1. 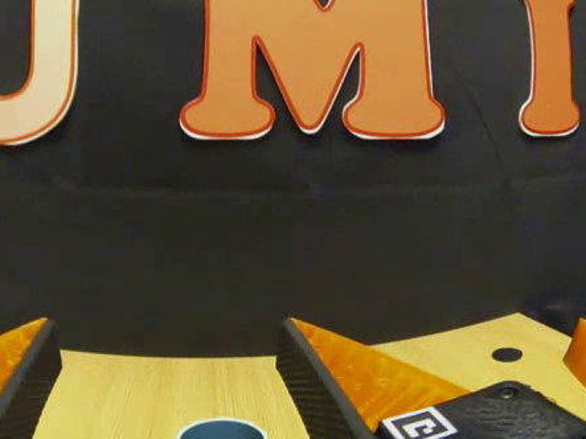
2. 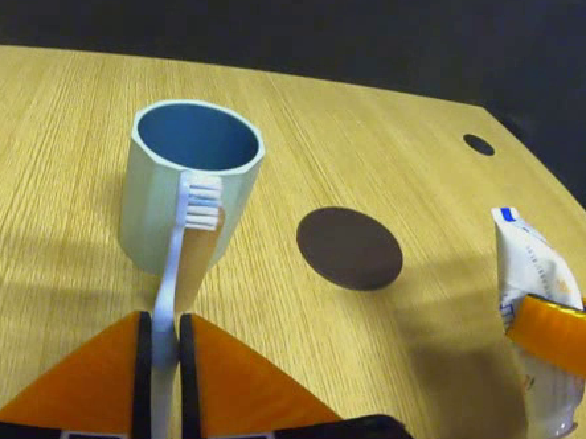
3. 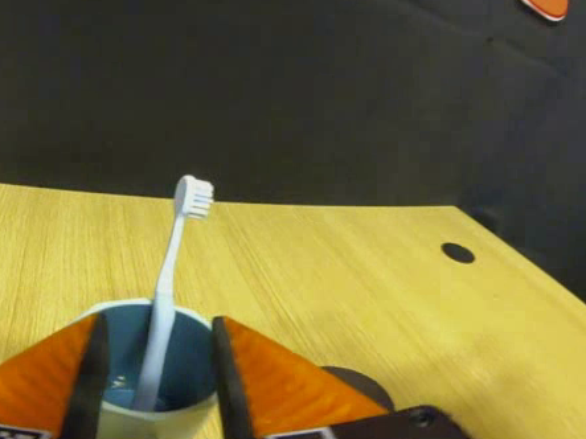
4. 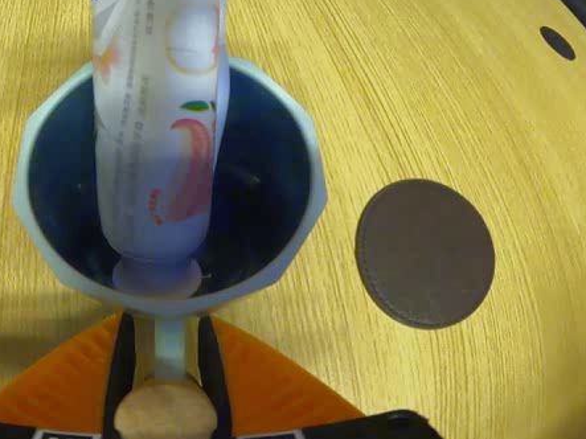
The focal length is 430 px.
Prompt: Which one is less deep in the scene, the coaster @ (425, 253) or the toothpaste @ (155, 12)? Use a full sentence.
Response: Between the coaster @ (425, 253) and the toothpaste @ (155, 12), the lens is nearest to the toothpaste.

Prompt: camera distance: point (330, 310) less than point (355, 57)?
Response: Yes.

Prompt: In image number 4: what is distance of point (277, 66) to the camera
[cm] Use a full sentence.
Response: Measured from the camera, point (277, 66) is 25.4 cm away.

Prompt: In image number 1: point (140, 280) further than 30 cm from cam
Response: Yes.

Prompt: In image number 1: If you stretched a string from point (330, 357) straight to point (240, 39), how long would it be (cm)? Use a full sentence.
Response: Point (330, 357) and point (240, 39) are 47.0 cm apart.

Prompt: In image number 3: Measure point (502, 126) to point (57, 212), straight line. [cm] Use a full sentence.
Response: The Euclidean distance from point (502, 126) to point (57, 212) measures 65.4 cm.

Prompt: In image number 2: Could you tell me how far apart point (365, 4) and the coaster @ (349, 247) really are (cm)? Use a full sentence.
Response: Point (365, 4) and the coaster @ (349, 247) sit about 37.2 cm from each other.

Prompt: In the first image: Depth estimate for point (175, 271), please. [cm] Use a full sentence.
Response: The z-distance from the camera to point (175, 271) is 55.9 cm.

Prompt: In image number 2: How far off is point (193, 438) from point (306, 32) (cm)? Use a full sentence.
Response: The real-world distance between point (306, 32) and point (193, 438) is approximately 54.0 cm.

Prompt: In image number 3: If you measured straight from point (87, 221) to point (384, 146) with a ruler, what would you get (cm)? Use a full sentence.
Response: Point (87, 221) and point (384, 146) are 38.8 cm apart.

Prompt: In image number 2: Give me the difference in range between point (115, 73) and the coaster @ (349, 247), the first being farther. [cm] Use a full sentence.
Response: The difference in camera distance, point (115, 73) minus the coaster @ (349, 247), is 7.8 cm.

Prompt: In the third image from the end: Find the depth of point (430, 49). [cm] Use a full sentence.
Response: The camera depth at point (430, 49) is 58.4 cm.

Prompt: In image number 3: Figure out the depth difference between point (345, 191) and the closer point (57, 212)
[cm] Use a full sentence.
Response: Subtracting the depth of point (57, 212) from that of point (345, 191) gives 21.5 cm.

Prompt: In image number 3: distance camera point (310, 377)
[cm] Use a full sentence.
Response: Along the camera's viewing axis, point (310, 377) is 12.4 cm out.

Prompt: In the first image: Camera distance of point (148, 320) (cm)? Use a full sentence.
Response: The range from the camera to point (148, 320) is 57.5 cm.

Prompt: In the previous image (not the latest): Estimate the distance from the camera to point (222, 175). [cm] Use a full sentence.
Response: The z-distance from the camera to point (222, 175) is 48.3 cm.

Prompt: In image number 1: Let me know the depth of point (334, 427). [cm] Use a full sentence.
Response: In camera coordinates, point (334, 427) has a depth of 9.8 cm.

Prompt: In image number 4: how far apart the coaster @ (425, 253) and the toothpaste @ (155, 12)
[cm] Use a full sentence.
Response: Taking depth into account, the coaster @ (425, 253) and the toothpaste @ (155, 12) are 20.2 cm apart.

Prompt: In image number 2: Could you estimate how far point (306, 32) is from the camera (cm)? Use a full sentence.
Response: Relative to the camera, point (306, 32) sits at a depth of 50.7 cm.

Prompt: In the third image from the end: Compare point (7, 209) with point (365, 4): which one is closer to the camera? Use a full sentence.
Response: Measured from the camera, the closer of point (7, 209) and point (365, 4) is point (7, 209).

